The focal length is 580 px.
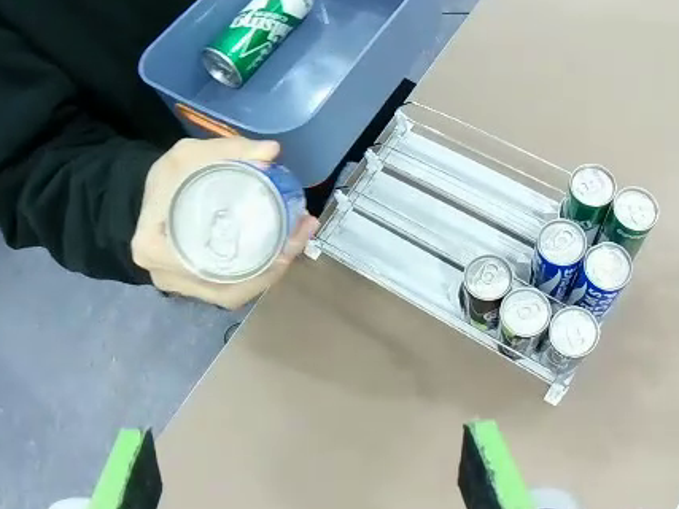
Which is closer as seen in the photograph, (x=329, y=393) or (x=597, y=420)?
(x=597, y=420)

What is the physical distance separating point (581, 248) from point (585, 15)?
19.78 inches

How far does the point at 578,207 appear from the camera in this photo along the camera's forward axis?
1.911 feet

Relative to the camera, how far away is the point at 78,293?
6.272 ft

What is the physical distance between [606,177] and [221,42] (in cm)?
43.0

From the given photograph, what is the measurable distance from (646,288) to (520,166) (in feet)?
0.778

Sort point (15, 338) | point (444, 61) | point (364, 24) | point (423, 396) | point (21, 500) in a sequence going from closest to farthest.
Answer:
point (364, 24), point (423, 396), point (444, 61), point (21, 500), point (15, 338)

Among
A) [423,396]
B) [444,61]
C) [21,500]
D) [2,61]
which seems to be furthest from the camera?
[21,500]

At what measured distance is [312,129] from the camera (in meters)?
0.458

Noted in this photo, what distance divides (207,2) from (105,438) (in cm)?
155.6

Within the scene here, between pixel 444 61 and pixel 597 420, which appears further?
pixel 444 61

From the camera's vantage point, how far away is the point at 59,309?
1903 millimetres

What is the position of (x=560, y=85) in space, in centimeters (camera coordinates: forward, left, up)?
(78.6, -33.2, 25.2)

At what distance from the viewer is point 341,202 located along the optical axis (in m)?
0.772

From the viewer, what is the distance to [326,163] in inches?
19.96

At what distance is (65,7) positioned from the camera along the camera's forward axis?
0.502 metres

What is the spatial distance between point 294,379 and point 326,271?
14.9 cm

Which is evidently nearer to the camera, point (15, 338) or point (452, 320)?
point (452, 320)

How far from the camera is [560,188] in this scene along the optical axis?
72.5 centimetres

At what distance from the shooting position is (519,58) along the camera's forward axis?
2.694 ft

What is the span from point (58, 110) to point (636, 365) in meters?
0.719

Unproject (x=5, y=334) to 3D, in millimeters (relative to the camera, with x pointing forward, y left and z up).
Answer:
(1916, 1276, -309)

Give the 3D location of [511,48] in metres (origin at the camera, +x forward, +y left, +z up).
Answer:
(0.830, -0.271, 0.321)
